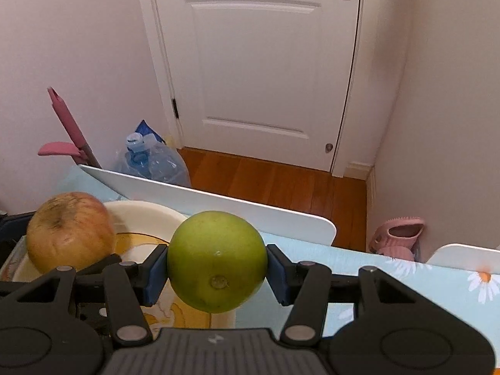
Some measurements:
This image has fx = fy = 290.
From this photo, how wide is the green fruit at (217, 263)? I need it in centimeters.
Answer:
4.7
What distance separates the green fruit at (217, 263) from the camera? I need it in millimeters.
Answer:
114
